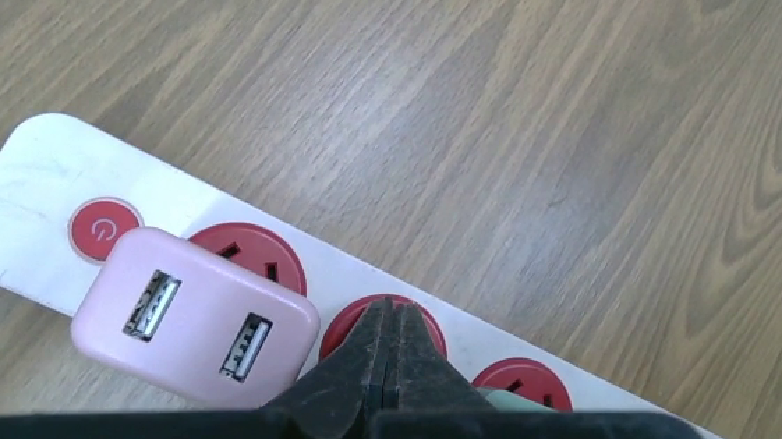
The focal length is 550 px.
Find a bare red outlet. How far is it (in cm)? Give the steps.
Location: (247, 244)
Edge pixels: (211, 227), (303, 271)
Size in pixels = sqrt((303 - 211)**2 + (271 - 227)**2) = 102 px
True size ~ 2.6 cm
Depth = focal length * true size / size in pixels = 550 * 2.6 / 102 = 14.0 cm
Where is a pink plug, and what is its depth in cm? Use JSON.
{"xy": [176, 315], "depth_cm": 9.8}
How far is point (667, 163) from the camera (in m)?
0.22
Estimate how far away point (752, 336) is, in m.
0.23
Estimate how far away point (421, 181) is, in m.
0.19
